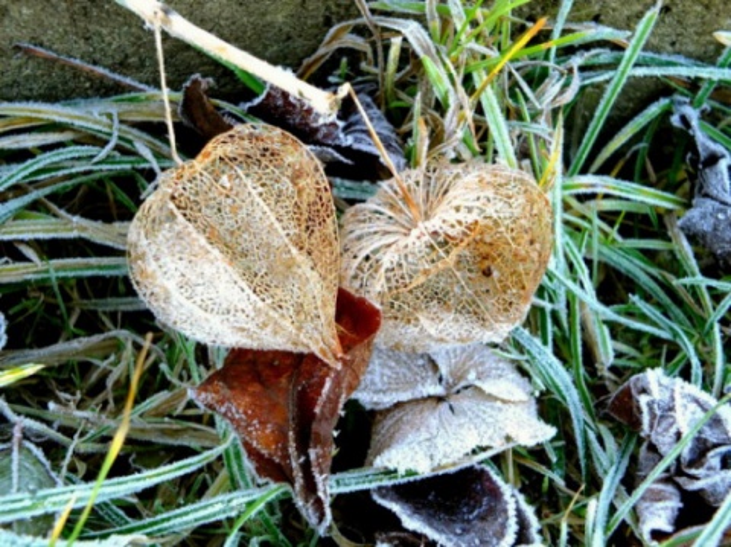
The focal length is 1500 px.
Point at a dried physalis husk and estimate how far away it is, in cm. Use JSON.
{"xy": [244, 247], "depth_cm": 31.8}
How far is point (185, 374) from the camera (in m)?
0.367
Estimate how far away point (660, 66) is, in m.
0.398
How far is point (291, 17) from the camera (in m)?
0.385
